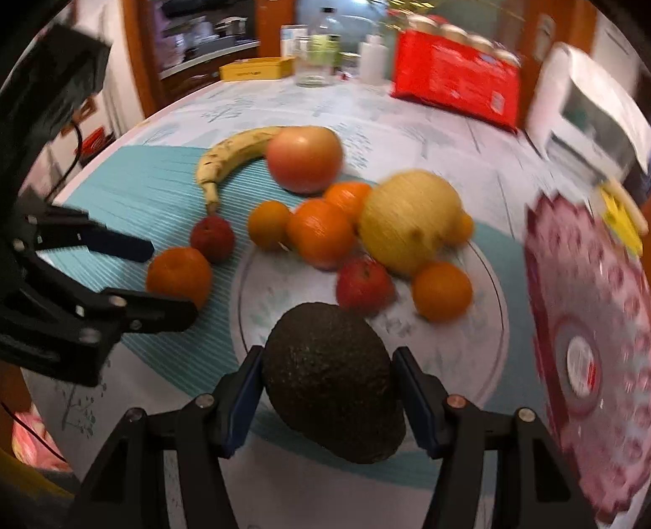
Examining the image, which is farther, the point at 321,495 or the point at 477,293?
the point at 477,293

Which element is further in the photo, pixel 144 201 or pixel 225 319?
pixel 144 201

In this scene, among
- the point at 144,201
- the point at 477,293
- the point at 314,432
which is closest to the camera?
the point at 314,432

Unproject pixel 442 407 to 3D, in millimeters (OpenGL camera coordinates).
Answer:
(37, -45, -66)

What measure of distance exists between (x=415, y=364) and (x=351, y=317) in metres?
0.033

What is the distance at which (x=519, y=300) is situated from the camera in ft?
0.548

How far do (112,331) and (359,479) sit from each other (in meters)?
0.136

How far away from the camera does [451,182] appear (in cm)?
25.2

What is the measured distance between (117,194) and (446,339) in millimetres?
380

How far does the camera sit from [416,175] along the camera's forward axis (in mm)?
140

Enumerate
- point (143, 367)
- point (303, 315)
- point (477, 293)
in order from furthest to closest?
point (477, 293) > point (143, 367) > point (303, 315)

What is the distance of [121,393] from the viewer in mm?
115

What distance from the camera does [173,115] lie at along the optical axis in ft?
1.251

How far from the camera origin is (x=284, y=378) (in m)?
0.087

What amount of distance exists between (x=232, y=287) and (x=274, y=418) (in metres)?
0.090

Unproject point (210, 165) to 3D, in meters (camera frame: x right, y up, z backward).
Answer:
(-0.108, 0.095, -0.213)

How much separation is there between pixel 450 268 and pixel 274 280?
0.373 feet

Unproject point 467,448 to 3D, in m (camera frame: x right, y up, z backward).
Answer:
(0.037, -0.047, -0.046)

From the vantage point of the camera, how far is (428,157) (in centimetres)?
27.9

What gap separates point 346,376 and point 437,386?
33 mm

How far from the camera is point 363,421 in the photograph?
0.267ft

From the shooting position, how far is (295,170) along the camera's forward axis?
190 mm

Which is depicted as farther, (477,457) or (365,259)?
(365,259)
